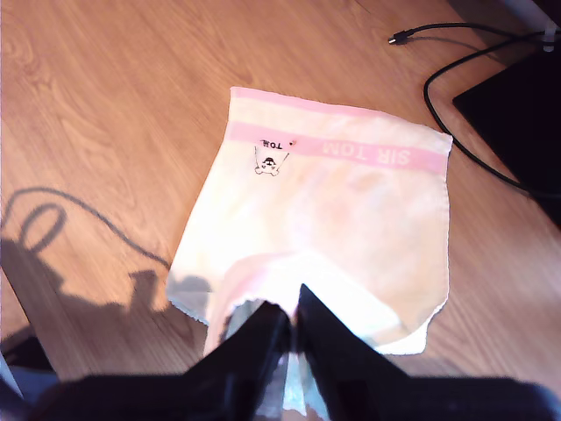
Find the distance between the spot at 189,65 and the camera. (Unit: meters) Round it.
0.41m.
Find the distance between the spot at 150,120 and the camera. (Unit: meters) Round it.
0.39m.
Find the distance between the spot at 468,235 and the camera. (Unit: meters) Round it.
0.38m.
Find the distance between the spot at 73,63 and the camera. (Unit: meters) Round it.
0.41m.
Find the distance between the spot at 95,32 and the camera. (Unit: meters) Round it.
0.42m.
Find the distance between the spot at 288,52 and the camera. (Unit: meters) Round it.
0.43m.
